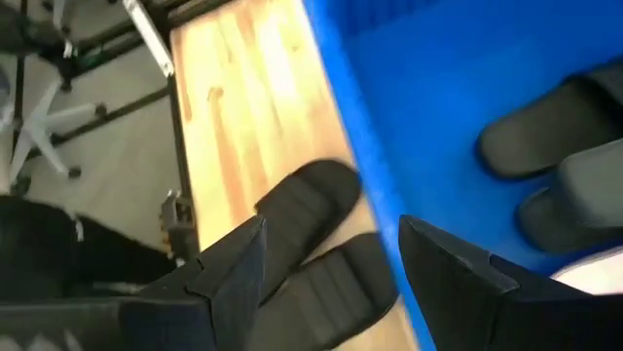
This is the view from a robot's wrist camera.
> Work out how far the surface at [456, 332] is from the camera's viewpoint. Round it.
about 7 cm
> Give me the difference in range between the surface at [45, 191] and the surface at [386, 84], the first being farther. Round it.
about 131 cm
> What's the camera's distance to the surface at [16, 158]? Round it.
about 180 cm
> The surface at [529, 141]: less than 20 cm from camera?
nope
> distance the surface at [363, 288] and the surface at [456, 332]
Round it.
about 34 cm
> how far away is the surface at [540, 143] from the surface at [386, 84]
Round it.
about 23 cm
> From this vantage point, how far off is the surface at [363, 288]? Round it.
about 40 cm
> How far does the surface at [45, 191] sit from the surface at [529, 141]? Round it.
about 229 cm
